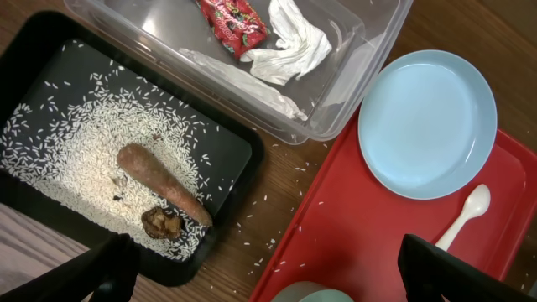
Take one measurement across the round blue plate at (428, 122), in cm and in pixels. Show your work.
Real span ~ 18.9 cm
Opposite edges: (389, 188), (466, 61)
Span in pixels = sqrt((466 - 389)**2 + (188 - 61)**2) = 149 px
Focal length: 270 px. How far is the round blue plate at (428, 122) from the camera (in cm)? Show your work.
Distance = focal length * real span / span in pixels = 270 * 18.9 / 149 = 34.2 cm
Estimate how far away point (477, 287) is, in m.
0.060
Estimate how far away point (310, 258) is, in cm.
33.8
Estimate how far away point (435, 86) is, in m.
0.356
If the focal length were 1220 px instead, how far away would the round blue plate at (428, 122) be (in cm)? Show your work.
Distance = focal length * real span / span in pixels = 1220 * 18.9 / 149 = 154.8 cm
